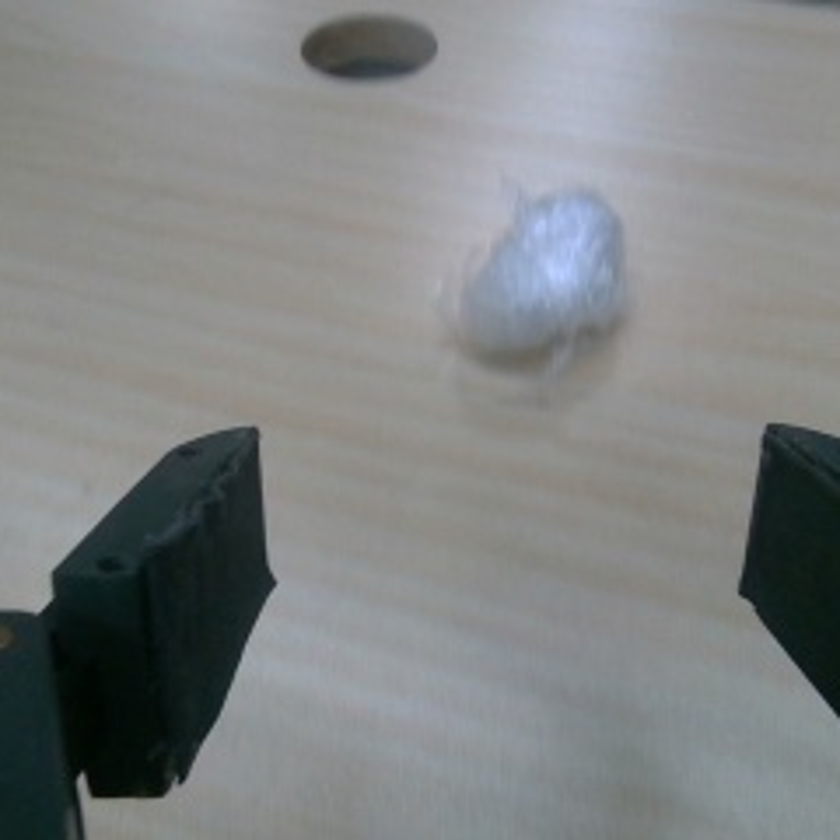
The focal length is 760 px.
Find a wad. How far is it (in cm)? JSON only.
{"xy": [544, 271], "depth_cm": 18.5}
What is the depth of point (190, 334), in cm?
19.0
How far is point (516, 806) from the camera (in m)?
0.128
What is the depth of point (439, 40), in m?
0.278
